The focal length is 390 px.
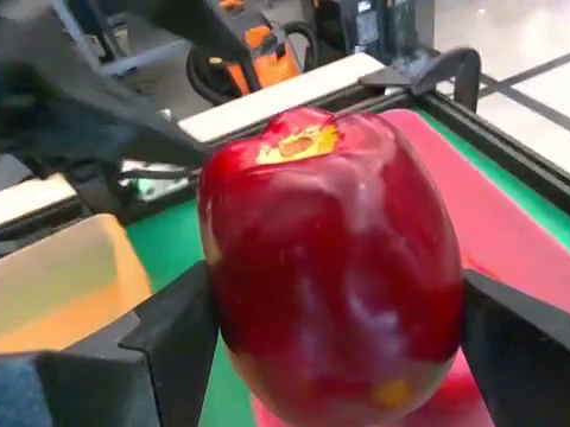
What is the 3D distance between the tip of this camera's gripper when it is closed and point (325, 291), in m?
0.032

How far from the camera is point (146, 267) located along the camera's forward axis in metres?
0.368

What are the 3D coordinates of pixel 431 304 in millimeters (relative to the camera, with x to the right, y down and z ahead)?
(32, 20, 82)

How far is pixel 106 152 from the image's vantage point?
0.519 ft

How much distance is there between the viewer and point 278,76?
1.924m

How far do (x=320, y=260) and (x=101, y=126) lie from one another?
0.371 feet

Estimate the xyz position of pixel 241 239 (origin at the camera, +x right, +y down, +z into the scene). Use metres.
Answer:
(-0.009, 0.005, 0.082)

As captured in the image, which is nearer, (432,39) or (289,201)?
(289,201)

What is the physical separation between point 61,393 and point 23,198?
555 millimetres

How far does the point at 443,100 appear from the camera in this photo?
418 mm

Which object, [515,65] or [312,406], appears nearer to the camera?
[312,406]

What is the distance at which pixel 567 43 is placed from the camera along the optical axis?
7.029 feet

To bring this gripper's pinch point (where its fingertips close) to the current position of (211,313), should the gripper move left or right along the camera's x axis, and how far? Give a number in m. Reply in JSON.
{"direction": "left", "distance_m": 0.035}

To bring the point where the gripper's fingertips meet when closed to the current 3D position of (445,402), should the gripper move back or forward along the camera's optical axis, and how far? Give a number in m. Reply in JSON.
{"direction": "forward", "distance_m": 0.070}

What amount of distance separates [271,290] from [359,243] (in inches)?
0.81

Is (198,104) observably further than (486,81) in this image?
Yes

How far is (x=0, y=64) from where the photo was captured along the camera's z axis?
11.2 cm

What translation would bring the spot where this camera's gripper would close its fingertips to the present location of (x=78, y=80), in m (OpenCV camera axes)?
(-0.086, -0.064, 0.025)

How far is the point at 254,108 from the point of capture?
1.729 ft

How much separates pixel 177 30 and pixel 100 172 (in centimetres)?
21.3

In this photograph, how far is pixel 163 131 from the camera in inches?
6.07

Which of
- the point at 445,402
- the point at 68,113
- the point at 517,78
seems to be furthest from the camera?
the point at 517,78

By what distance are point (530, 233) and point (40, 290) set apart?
1.243 feet

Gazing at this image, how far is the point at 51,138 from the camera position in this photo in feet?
0.495

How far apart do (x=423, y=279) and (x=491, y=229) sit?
0.212m

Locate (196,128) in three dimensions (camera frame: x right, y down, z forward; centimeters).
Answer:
(-11.7, -11.3, 52.1)

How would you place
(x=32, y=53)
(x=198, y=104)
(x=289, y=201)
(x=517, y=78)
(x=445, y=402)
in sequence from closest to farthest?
(x=289, y=201) → (x=32, y=53) → (x=445, y=402) → (x=517, y=78) → (x=198, y=104)
